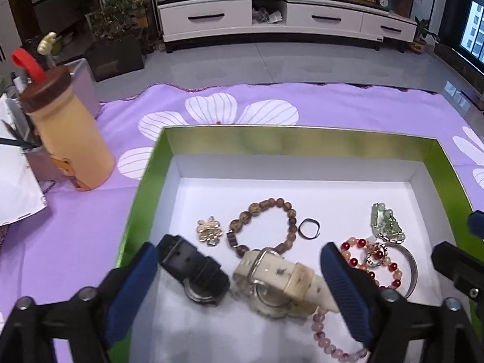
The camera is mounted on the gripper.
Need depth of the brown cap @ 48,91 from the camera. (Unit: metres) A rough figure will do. around 0.16 metres
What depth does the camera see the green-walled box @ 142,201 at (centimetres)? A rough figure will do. around 17 centimetres
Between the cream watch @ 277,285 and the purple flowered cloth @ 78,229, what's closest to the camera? the cream watch
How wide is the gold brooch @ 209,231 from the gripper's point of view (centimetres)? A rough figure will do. around 2 centimetres
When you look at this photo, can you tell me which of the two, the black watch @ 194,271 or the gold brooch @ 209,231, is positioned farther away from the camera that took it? the gold brooch
